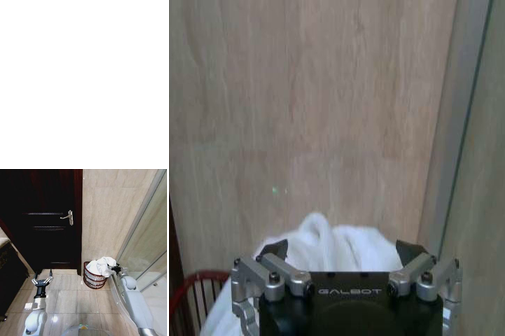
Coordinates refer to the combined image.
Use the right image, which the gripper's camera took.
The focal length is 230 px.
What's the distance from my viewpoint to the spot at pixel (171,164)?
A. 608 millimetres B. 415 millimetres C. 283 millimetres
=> B.
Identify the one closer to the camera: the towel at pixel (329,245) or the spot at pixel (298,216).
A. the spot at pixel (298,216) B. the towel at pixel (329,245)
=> B.
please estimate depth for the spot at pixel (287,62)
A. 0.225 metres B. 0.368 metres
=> B.
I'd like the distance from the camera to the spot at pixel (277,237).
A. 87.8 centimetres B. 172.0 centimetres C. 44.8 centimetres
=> C.
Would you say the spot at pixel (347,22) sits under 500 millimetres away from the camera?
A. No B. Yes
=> B.
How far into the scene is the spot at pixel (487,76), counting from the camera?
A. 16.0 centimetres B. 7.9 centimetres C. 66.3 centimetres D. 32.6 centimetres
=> D.
